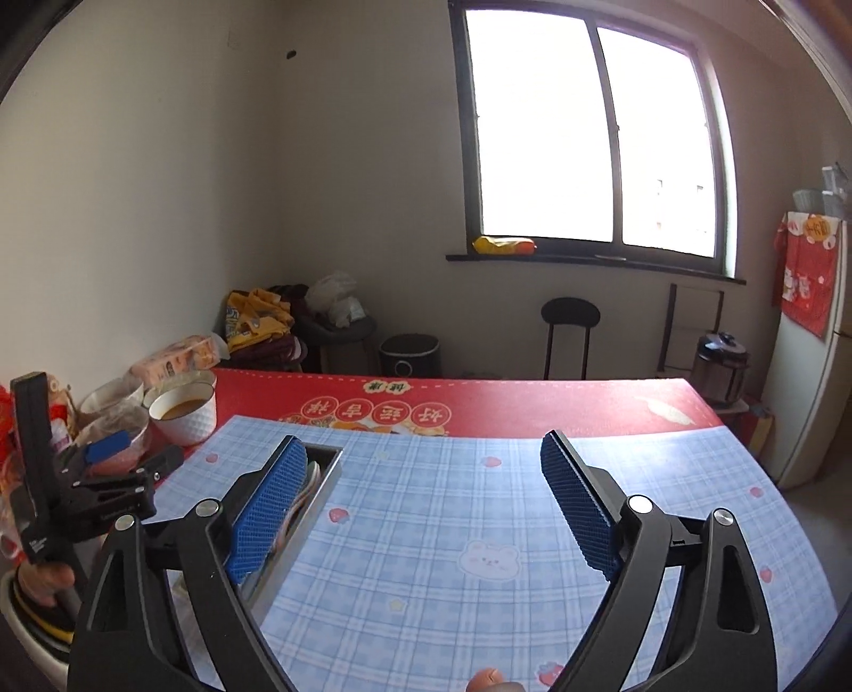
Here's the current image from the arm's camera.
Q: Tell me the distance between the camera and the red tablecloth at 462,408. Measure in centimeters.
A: 59.4
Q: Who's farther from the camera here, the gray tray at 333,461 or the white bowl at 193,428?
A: white bowl
